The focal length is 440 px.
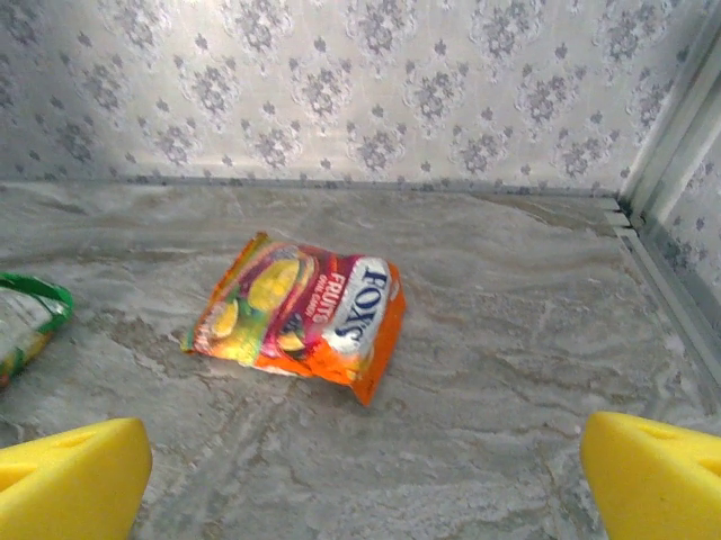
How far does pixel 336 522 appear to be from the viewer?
10.01 inches

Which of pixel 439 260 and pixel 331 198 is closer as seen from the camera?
pixel 439 260

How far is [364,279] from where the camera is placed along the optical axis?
0.342m

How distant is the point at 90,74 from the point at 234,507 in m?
0.444

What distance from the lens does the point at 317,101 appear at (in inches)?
18.18

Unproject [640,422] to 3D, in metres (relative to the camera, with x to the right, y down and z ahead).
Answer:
(0.053, 0.029, 0.084)

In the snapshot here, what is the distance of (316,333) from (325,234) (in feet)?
0.520

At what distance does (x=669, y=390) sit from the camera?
0.318 m

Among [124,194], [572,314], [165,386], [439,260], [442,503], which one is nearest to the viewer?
[442,503]

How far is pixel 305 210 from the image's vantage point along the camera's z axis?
18.48 inches

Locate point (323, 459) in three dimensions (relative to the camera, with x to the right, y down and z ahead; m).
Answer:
(-0.024, 0.121, 0.280)

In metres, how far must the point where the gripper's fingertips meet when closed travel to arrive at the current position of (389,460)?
0.206

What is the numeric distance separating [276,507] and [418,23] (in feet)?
1.358

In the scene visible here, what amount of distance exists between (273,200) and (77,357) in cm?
23.9

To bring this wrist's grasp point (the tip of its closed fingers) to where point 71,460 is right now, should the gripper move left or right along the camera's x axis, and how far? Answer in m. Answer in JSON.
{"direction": "left", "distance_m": 0.049}

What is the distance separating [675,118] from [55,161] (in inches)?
27.22

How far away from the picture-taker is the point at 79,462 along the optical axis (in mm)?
73

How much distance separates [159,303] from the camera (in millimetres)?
374

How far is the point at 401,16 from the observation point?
0.404 m

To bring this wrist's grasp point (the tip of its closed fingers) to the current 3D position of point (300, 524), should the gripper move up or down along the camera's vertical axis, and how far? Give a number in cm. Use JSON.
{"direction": "down", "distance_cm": 11.2}

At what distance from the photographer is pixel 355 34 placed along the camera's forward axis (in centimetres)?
41.6

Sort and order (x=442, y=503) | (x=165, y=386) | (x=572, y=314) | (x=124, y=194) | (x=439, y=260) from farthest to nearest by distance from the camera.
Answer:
1. (x=124, y=194)
2. (x=439, y=260)
3. (x=572, y=314)
4. (x=165, y=386)
5. (x=442, y=503)

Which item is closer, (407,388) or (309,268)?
(407,388)

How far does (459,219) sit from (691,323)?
22.2cm

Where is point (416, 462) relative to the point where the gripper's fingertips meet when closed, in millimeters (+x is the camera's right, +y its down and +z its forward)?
(33, 87, 186)

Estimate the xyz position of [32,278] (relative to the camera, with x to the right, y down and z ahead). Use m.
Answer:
(-0.258, 0.006, 0.341)
